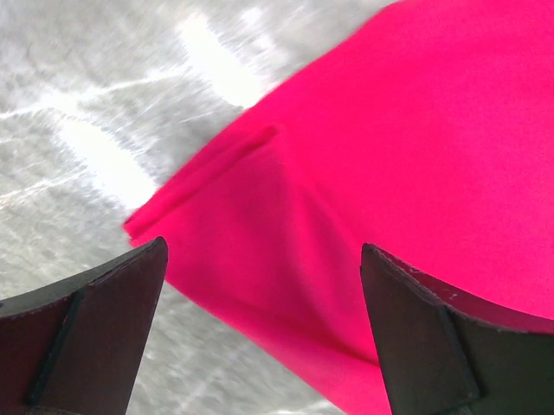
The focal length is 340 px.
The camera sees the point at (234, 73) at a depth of 0.178 meters.
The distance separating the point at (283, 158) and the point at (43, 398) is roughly 0.147 meters.
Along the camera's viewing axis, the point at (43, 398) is 0.074 meters out.
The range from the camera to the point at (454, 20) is 0.186 meters.
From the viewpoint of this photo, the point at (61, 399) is 0.079 meters away.
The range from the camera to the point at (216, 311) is 0.208 meters.
